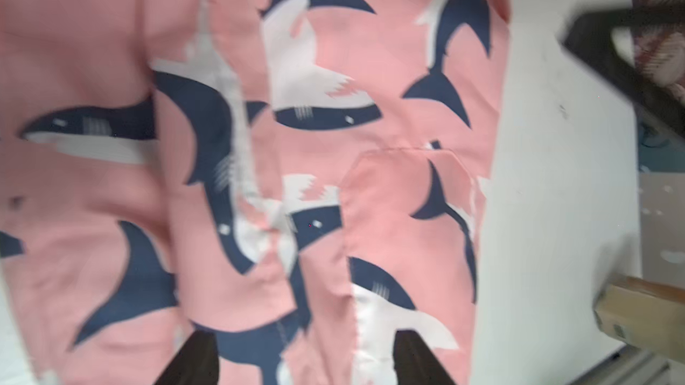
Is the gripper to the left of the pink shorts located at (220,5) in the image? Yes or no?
No.
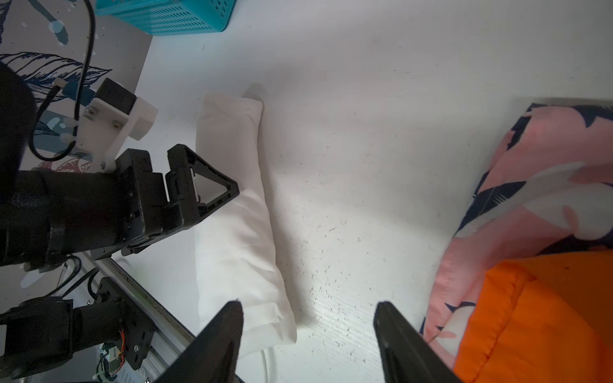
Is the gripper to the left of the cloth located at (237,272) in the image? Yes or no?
No.
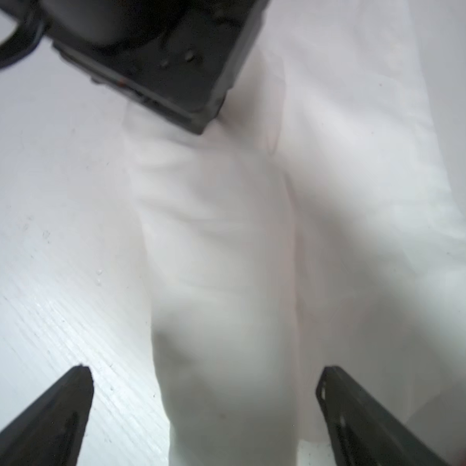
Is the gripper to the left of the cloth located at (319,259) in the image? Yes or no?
Yes.
